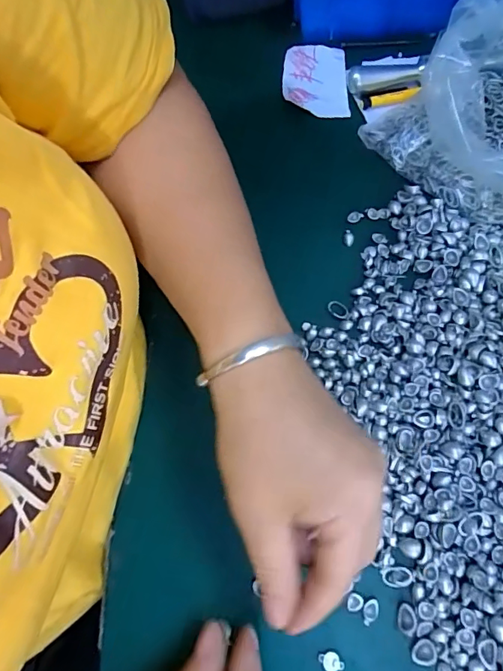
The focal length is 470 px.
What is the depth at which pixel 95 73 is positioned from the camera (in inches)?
8.09

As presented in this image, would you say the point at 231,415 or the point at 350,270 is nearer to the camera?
the point at 231,415

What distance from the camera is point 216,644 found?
0.791 feet

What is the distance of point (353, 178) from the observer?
33.6 centimetres

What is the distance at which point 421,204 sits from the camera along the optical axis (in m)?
0.306

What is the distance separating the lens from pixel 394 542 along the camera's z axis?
0.867 ft

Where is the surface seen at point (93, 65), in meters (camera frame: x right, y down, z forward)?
(-0.068, -0.123, 0.203)

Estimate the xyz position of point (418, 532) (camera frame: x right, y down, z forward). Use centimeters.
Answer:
(9.5, 10.3, 26.3)

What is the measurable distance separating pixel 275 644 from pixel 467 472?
13.2cm

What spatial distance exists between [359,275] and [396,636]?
200 mm

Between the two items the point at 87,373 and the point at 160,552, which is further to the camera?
the point at 160,552

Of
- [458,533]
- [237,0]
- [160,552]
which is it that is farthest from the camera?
[237,0]

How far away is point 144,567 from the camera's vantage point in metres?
0.284

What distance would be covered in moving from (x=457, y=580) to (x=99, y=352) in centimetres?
21.4

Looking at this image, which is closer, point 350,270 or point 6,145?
point 6,145

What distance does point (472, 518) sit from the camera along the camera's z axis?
25.5 cm

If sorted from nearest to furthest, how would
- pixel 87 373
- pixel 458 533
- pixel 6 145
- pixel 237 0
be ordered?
1. pixel 6 145
2. pixel 87 373
3. pixel 458 533
4. pixel 237 0

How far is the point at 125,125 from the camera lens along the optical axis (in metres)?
0.237

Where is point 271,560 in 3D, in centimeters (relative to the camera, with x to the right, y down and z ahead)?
(1.2, 9.2, 21.6)

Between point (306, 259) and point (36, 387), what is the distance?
0.612 feet

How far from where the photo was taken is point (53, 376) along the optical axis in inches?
7.97

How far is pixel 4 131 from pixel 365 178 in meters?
0.250

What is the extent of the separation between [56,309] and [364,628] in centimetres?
21.8
